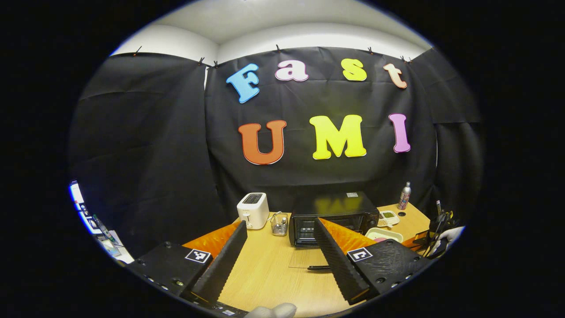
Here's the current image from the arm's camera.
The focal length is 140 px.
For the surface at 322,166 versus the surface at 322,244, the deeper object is the surface at 322,166.
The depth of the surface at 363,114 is 747mm.
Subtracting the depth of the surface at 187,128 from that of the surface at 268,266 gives -321mm.
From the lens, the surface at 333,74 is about 734mm away.
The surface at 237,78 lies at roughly 814mm from the camera.
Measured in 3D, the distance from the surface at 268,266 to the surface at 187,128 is 885mm.
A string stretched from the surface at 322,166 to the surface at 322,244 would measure 718mm.
